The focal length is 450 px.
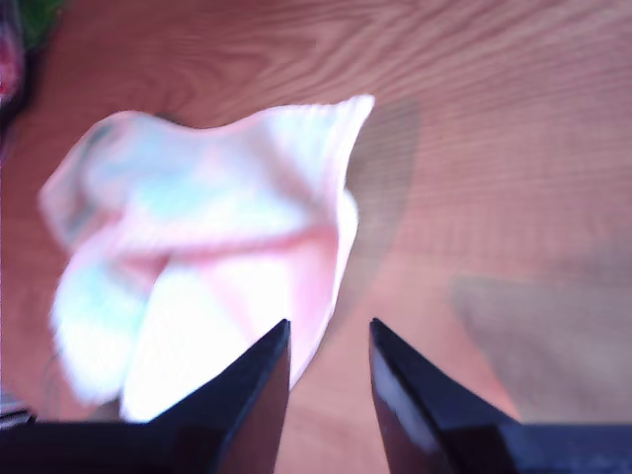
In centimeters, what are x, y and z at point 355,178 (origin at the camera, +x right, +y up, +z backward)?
(1.5, 2.9, -21.1)

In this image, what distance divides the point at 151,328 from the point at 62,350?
50mm

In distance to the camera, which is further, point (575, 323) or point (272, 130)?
point (272, 130)

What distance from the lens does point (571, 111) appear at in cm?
15.4

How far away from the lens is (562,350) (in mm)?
145

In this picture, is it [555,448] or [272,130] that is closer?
[555,448]

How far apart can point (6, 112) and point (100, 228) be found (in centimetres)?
39.7

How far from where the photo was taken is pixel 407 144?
0.20m

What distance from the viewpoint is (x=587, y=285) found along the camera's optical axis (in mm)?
143

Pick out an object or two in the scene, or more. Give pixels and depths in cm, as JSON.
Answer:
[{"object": "towel", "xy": [197, 247], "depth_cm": 24.0}]

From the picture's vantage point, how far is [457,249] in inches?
6.81

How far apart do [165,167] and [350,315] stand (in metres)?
0.16

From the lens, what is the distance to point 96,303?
270 millimetres

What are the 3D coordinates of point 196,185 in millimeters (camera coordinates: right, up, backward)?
(-75, 32, -265)

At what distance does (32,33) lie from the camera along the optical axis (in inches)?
20.38

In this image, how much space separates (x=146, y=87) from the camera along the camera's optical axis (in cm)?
35.9

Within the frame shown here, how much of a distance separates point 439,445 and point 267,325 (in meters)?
0.15

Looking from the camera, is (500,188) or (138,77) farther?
(138,77)
